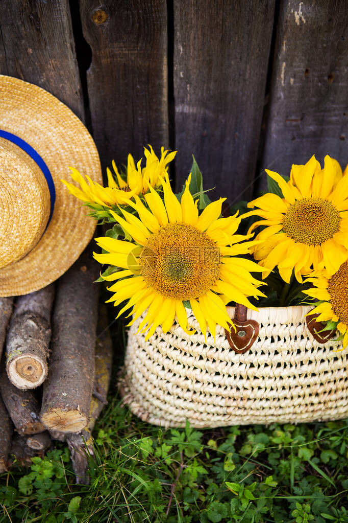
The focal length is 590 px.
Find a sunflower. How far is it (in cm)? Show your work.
Pixel: (178, 263)
Edge pixels: (97, 239), (263, 295)
Size in pixels = √((263 − 97)² + (295 − 239)²) = 175 px
True size ≈ 23.2 cm
Distance = focal length × true size ÷ size in pixels = 590 × 23.2 ÷ 175 = 78.2 cm
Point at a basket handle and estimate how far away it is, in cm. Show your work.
Pixel: (242, 331)
Edge pixels: (241, 354), (244, 304)
Size in pixels = √((244 − 241)² + (354 − 304)²) = 50 px
True size ≈ 6.8 cm
Distance = focal length × true size ÷ size in pixels = 590 × 6.8 ÷ 50 = 80.2 cm
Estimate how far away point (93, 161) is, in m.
0.969
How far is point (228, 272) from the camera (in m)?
0.785
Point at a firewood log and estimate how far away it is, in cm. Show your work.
Pixel: (71, 349)
Edge pixels: (64, 431), (85, 252)
Size in pixels = √((85 − 64)² + (431 − 252)²) = 180 px
True size ≈ 28.9 cm
Distance = focal length × true size ÷ size in pixels = 590 × 28.9 ÷ 180 = 94.7 cm
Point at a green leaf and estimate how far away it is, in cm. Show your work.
Pixel: (196, 186)
Edge pixels: (192, 154), (201, 209)
Size in pixels = √((201 − 192)² + (209 − 154)²) = 56 px
True size ≈ 8.3 cm
Distance = focal length × true size ÷ size in pixels = 590 × 8.3 ÷ 56 = 87.4 cm
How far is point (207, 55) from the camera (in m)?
0.975
